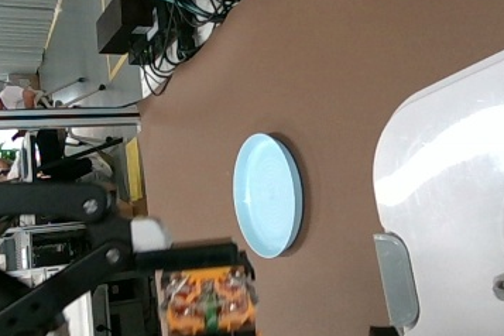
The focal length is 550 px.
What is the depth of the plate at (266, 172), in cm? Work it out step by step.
Actual size ≈ 18.4 cm
Edges: (268, 136), (268, 257)
Size in pixels = 257 − 136 = 121 px
Depth = focal length × actual size ÷ size in pixels = 550 × 18.4 ÷ 121 = 83.6 cm
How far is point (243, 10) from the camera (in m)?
0.892
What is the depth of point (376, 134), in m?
0.619
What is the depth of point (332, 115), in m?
0.689
